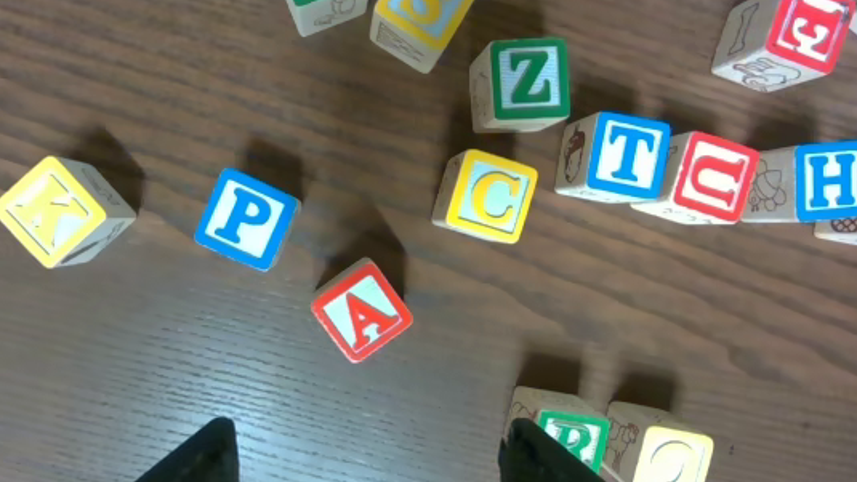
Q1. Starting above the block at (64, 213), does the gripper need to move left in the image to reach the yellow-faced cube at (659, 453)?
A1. no

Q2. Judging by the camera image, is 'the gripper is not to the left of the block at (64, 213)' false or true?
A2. true

